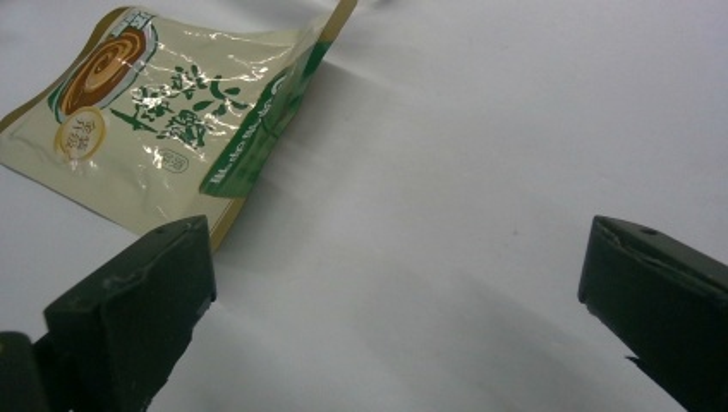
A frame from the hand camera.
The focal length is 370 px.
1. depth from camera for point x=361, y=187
6.3 inches
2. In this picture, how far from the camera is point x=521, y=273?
5.3 inches
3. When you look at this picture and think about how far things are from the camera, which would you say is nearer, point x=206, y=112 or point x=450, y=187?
Point x=450, y=187
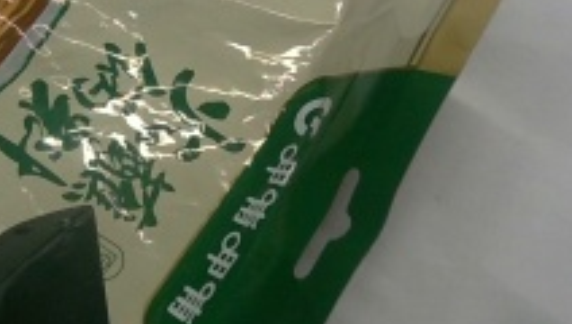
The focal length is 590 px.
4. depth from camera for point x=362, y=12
6.7 inches
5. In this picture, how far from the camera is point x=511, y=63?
6.3 inches
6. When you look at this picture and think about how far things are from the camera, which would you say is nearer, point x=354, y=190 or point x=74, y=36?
Point x=354, y=190
